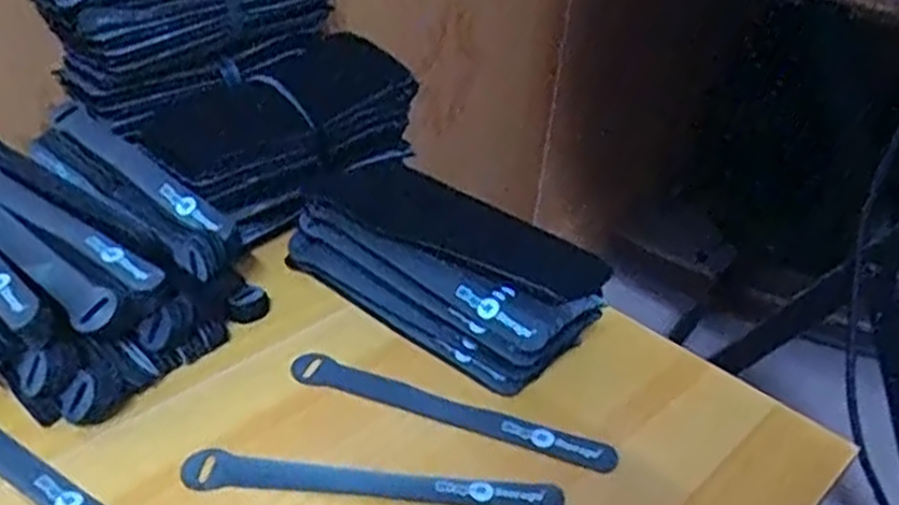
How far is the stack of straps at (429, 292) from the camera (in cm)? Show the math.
Edges: (303, 193), (583, 333)
Real size ≈ 20.8 cm
Size in the image = √((583 - 303)² + (333 - 193)²) = 313 px
Focal length ≈ 820 px
Distance from the camera = focal length × real size / size in the image = 820 × 20.8 / 313 = 54.5 cm
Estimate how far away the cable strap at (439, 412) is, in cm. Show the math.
Edges: (291, 362), (617, 461)
Real size ≈ 19.9 cm
Size in the image = √((617 - 291)² + (461 - 362)²) = 341 px
Distance from the camera = focal length × real size / size in the image = 820 × 19.9 / 341 = 47.9 cm
